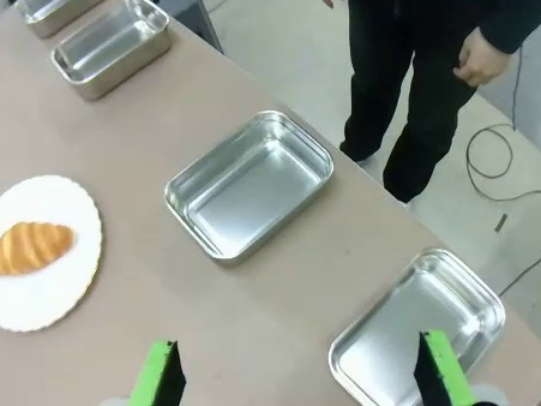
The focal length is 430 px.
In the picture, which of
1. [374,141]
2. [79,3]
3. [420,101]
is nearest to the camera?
[79,3]

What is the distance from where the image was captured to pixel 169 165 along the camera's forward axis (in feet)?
1.91

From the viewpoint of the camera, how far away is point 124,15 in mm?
681

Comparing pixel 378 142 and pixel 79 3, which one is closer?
pixel 79 3

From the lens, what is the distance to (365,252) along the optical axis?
1.675 feet

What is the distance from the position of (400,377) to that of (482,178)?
1.31 meters

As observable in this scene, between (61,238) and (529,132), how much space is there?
1789 mm

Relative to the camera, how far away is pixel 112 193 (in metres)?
0.57

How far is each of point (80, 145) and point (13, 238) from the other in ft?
0.58

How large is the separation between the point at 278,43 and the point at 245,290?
5.302ft

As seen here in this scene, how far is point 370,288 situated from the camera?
1.608 ft

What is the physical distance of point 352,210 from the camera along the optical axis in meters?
0.54

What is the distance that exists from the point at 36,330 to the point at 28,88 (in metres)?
0.43

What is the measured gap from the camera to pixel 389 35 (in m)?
0.90

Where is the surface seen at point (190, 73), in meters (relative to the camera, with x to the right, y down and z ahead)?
(-0.125, -0.202, 0.651)

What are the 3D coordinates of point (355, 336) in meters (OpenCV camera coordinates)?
(0.094, 0.147, 0.456)

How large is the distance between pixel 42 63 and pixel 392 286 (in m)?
0.70

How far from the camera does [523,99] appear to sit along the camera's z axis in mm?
1692

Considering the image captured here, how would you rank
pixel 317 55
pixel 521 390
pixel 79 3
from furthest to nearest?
pixel 317 55 → pixel 79 3 → pixel 521 390

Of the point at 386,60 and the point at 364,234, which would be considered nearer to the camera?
the point at 364,234

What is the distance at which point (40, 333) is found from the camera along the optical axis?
0.49m

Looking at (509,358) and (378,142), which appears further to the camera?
(378,142)

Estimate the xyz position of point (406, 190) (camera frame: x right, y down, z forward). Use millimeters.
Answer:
(444, -44, 1378)
